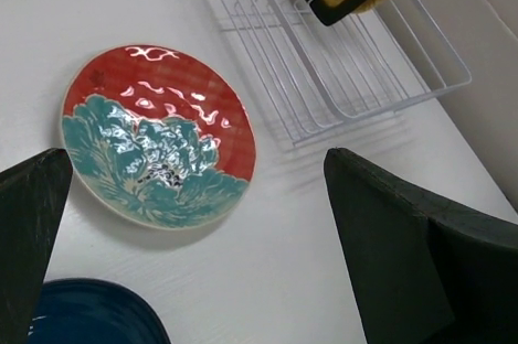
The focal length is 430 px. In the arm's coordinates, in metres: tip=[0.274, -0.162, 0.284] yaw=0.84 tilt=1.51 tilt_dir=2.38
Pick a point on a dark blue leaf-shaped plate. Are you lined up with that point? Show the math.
Dark blue leaf-shaped plate: pixel (91, 322)
Where the gripper would land if lowered straight down: (70, 295)
Offset right in the picture ≈ 0.020 m
Offset up in the picture ≈ -0.016 m
Picture right, in the arm's axes = (cos(yaw), sin(yaw)) = (cos(0.84), sin(0.84)) = (0.667, 0.745)
Picture up, in the arm's axes = (-sin(yaw), cos(yaw)) = (-0.745, 0.667)
Move = offset right × picture right + offset up × picture up = 0.020 × (0.667, 0.745) + (-0.016) × (-0.745, 0.667) = (0.025, 0.004) m
Goal = tip + move = (0.274, -0.162) + (0.025, 0.004) = (0.299, -0.158) m
Distance to move = √(0.025² + 0.004²) = 0.025 m
Lined up (within 0.02 m)? 0.025 ≥ 0.02, so no
